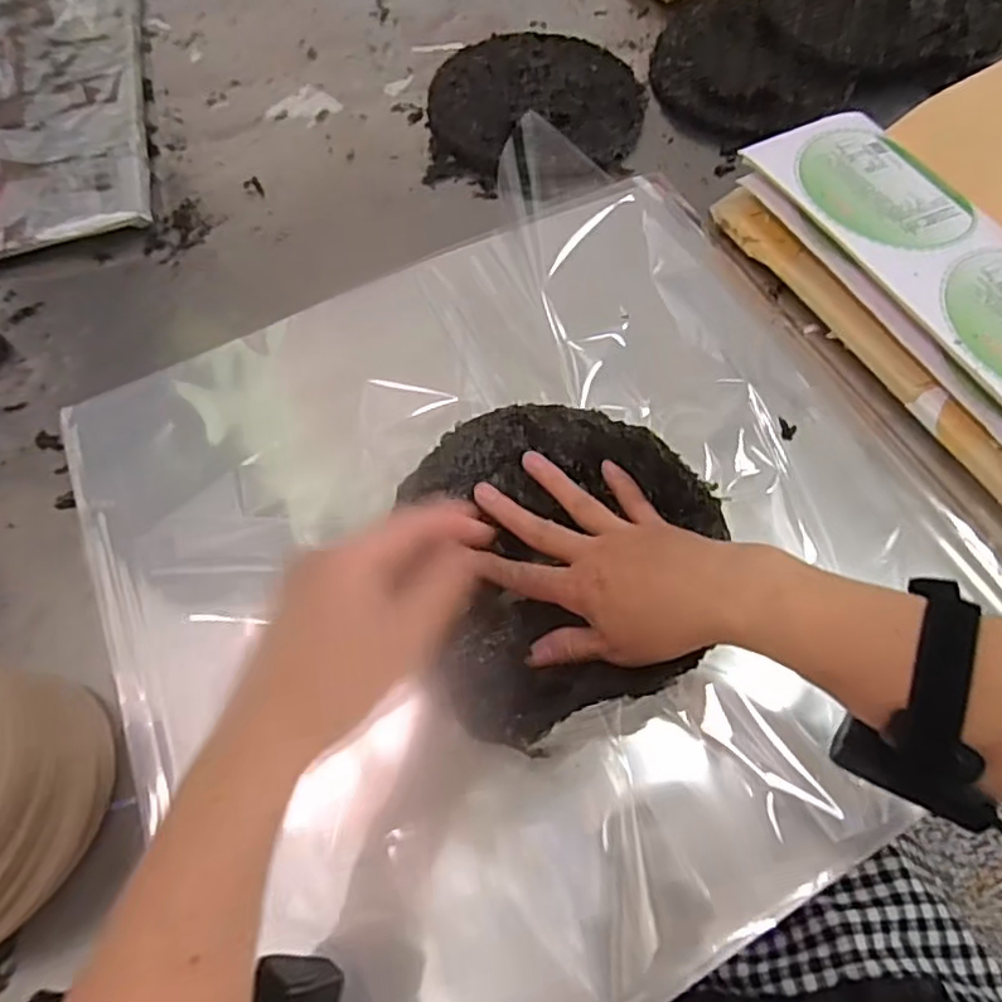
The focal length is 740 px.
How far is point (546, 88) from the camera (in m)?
0.693
